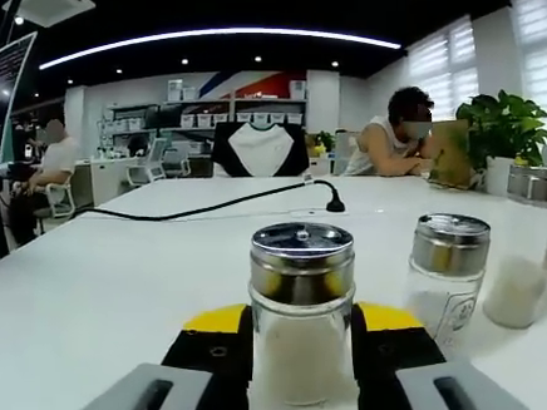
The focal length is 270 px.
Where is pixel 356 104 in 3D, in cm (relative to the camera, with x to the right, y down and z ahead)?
(171.0, -209.5, 502.6)

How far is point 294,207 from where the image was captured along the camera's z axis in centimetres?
55.1

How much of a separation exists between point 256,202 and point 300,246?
1.666 feet

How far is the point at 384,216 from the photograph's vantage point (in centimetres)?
46.5

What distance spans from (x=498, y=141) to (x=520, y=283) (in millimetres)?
741

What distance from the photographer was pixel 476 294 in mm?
103

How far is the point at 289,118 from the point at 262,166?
12.775 ft

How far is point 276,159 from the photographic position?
125.3cm

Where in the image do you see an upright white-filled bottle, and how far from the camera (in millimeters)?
(300,314), 93 millimeters

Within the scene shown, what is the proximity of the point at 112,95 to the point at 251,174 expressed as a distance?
17.613 feet

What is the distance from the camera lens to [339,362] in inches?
4.08

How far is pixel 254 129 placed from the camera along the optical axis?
127.0 centimetres

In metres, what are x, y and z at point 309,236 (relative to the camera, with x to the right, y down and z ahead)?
(0.014, 0.013, 0.105)

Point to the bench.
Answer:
[83, 294]

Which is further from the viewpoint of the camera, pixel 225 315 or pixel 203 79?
pixel 203 79

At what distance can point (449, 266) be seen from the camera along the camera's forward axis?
103 millimetres

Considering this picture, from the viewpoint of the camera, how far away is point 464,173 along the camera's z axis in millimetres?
725

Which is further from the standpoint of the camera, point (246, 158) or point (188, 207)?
point (246, 158)

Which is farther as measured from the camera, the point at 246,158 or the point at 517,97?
the point at 246,158
